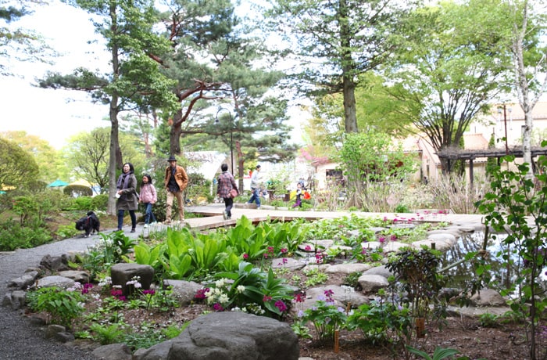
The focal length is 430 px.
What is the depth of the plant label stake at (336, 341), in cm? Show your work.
Edge pixels: (336, 329), (336, 353)
Real size ≈ 15.0 cm
Apparent size = 353 - 329 = 24 px
Depth = focal length × real size / apparent size = 430 × 15.0 / 24 = 268.8 cm
